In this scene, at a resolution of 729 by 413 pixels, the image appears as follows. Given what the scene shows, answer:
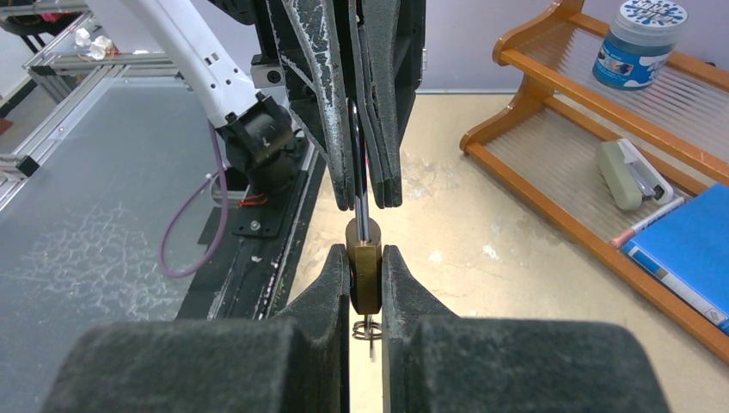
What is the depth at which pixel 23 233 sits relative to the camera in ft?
1.889

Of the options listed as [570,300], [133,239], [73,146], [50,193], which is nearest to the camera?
[570,300]

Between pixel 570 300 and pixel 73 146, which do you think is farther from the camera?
pixel 73 146

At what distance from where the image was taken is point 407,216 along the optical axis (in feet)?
1.730

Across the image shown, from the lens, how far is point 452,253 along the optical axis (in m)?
0.483

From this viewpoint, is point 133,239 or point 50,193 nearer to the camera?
point 133,239

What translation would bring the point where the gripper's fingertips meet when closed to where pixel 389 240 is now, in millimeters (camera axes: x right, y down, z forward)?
(26, 22, 357)

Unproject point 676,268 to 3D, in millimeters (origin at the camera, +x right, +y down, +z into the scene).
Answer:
(329, 60, 397)

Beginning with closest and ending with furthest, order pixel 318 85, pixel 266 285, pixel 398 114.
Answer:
pixel 318 85 < pixel 398 114 < pixel 266 285

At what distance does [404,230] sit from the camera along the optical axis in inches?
20.23

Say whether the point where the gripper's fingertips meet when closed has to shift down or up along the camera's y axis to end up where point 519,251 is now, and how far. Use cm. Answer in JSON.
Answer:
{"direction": "down", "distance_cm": 3.4}

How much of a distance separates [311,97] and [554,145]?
509 millimetres

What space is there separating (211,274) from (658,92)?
22.61 inches

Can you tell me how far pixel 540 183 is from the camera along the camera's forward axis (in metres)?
0.524

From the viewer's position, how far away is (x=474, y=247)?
0.485 m

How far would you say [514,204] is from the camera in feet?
1.700

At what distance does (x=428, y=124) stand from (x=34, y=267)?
0.636m

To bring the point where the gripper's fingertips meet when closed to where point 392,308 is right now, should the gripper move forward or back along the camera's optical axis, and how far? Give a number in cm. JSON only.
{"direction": "back", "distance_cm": 6.6}

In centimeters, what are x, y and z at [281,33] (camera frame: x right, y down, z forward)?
(-3.5, -7.0, 14.6)

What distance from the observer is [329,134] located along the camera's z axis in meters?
0.106

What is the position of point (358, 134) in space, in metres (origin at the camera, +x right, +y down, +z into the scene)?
(-0.004, -0.023, 0.108)

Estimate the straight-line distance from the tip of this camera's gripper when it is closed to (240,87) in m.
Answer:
0.370

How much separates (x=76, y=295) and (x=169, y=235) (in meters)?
0.137

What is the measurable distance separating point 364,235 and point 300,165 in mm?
496

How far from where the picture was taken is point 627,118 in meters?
0.374

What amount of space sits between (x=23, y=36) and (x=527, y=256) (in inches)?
77.10

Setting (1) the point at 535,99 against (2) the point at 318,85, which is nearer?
(2) the point at 318,85
